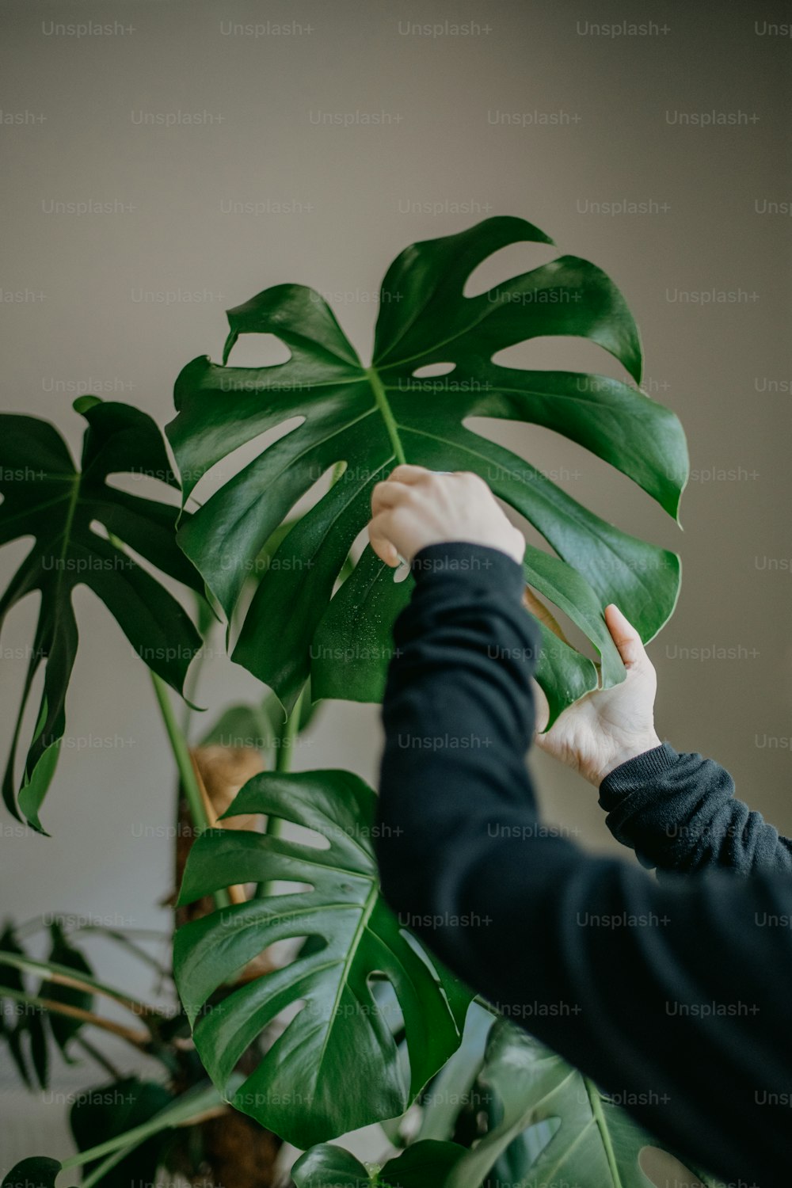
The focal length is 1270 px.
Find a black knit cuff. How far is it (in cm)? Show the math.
Position in the image: (469, 565)
Edge pixels: (414, 556), (521, 573)
Size in the image = √((521 - 414)² + (573 - 556)²) = 108 px
Physical size ≈ 7.0 cm
Depth = focal length · physical size / size in the image = 1270 · 7.0 / 108 = 82.3 cm
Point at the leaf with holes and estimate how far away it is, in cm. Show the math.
Position in the image: (423, 437)
Edge pixels: (180, 530), (661, 405)
Size in the image = √((661 - 180)² + (530 - 405)²) = 497 px
Physical size ≈ 41.7 cm
Depth = focal length · physical size / size in the image = 1270 · 41.7 / 497 = 106.6 cm
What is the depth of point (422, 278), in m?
1.105
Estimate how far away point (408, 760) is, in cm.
76.4
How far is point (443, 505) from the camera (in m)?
0.859
